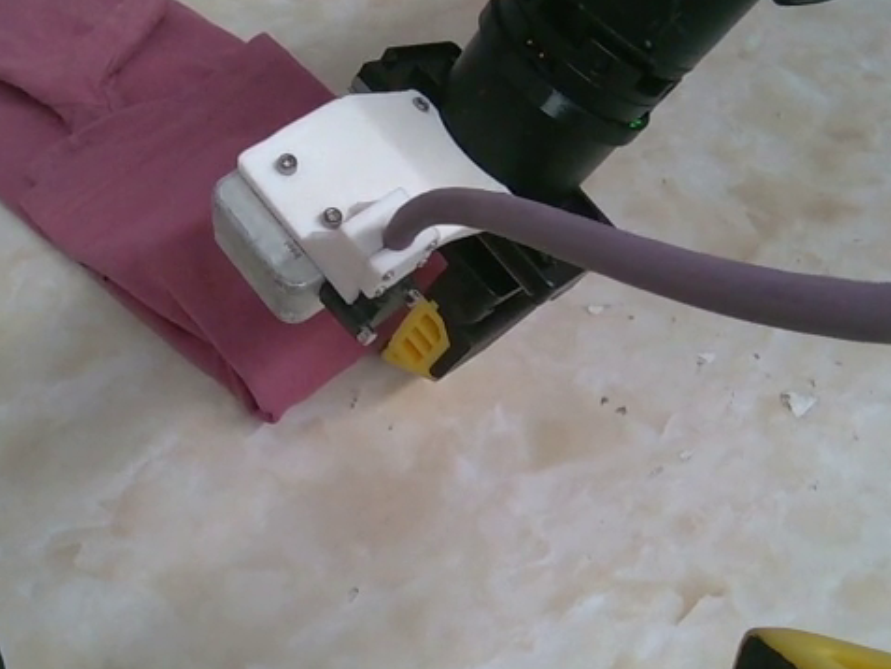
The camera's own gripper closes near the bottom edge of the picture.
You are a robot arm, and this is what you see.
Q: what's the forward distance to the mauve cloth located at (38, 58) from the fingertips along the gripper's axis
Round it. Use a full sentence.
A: Along the gripper's pointing direction, the mauve cloth lies ahead of the fingertips by 14 inches.
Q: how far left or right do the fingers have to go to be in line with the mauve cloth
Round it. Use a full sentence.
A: Compared with the fingertips, the mauve cloth sits off to the side by 7 inches to the left.
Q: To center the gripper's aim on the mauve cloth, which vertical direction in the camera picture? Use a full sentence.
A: In this camera frame, the fingers aim at the mauve cloth once they move up.
